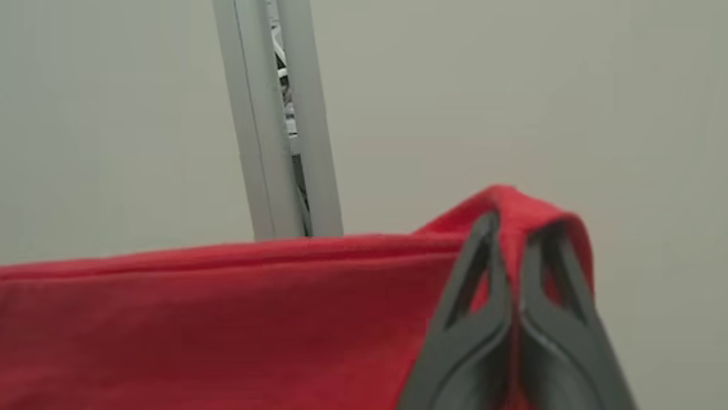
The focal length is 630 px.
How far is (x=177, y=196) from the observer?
61.4 cm

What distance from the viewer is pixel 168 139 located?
0.607 meters

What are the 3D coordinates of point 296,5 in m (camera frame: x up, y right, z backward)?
(0.162, -0.054, -0.532)

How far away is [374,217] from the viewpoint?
0.543 meters

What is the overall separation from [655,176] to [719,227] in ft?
0.195

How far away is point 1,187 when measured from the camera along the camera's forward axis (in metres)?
0.704

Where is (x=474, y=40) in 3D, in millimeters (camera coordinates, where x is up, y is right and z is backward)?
(127, 83, -476)

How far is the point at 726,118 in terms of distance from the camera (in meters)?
0.404

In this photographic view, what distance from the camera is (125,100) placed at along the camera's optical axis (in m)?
0.619

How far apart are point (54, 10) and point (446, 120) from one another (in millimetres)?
383

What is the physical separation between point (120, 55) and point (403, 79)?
26.6 centimetres

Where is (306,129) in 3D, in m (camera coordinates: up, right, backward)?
(0.063, -0.047, -0.550)

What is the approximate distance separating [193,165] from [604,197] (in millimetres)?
360

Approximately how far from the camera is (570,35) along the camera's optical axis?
442 millimetres

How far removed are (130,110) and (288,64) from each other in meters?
0.165

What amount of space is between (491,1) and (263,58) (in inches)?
7.87

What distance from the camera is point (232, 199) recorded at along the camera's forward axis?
0.590 metres

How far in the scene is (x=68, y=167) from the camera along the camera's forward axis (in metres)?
0.663

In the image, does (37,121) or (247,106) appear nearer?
(247,106)
